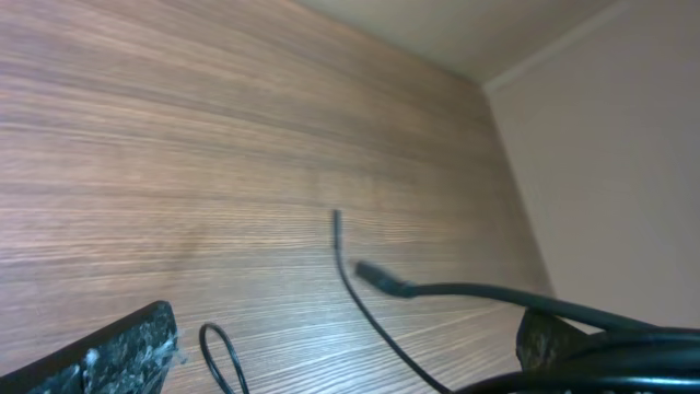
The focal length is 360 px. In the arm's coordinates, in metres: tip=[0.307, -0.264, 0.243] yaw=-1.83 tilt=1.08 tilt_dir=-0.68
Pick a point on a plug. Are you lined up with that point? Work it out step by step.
Plug: at (377, 278)
Going straight down, the gripper lands at: (153, 359)
Offset right in the picture: about 0.241 m
Offset up in the picture: about 0.105 m
Picture right, in the arm's axes = (cos(yaw), sin(yaw)) = (cos(-1.83), sin(-1.83)) = (-0.256, -0.967)
Picture up, in the arm's axes = (-sin(yaw), cos(yaw)) = (0.967, -0.256)
Move = offset right * picture right + offset up * picture up = 0.241 * (-0.256, -0.967) + 0.105 * (0.967, -0.256) = (0.040, -0.260) m
Goal = tip + move = (0.307, -0.264) + (0.040, -0.260) = (0.347, -0.524) m
Distance to move = sqrt(0.040^2 + (-0.260)^2) = 0.263 m
Lined up (within 0.02 m)? 0.263 >= 0.02, so no
